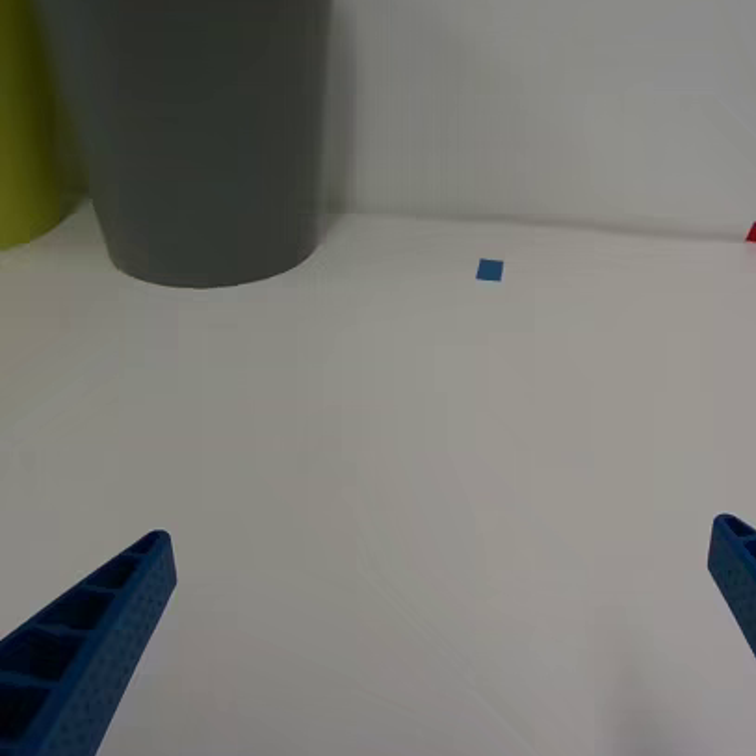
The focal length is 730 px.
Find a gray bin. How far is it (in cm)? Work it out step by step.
Location: (194, 95)
Edge pixels: (66, 99), (320, 112)
Size in the image = √((320 − 66)² + (112 − 99)²) = 254 px
True size ≈ 16.4 cm
Depth = focal length × true size / size in the image = 730 × 16.4 / 254 = 47.1 cm
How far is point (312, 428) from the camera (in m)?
0.381
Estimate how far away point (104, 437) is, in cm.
36.4
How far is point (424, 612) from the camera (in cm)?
28.2
